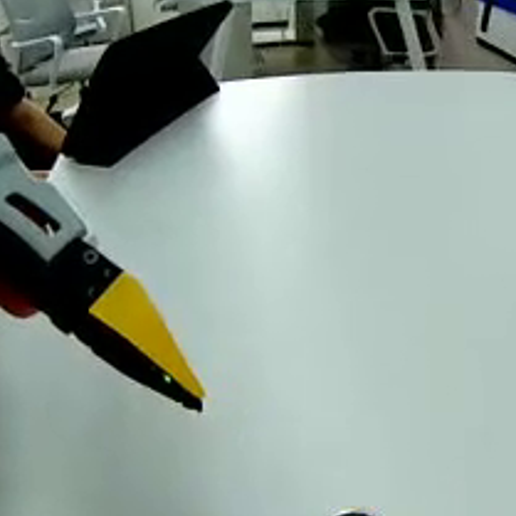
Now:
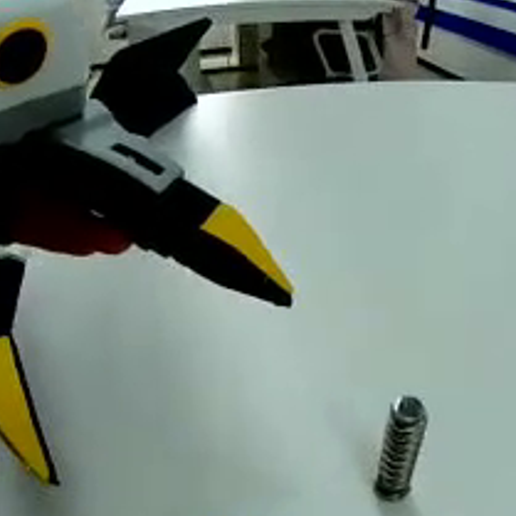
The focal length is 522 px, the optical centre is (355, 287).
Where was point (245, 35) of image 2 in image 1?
[300, 10]
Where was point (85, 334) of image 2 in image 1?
[42, 384]
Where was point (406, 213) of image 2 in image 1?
[429, 243]
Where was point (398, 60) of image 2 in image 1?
[457, 41]
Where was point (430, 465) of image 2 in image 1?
out of view
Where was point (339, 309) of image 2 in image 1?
[326, 376]
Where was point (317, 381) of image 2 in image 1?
[283, 475]
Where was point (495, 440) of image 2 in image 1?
out of view
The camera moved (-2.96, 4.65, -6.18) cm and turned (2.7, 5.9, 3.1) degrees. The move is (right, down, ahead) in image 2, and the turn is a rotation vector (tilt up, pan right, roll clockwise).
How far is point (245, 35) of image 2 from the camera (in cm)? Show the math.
Same point in image 1: (300, 10)
Lens distortion: too large to triangulate
Depth by eye ≈ 341.4 cm
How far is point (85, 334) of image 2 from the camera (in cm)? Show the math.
Same point in image 1: (42, 384)
Lens distortion: too large to triangulate
Depth by eye ≈ 29.0 cm
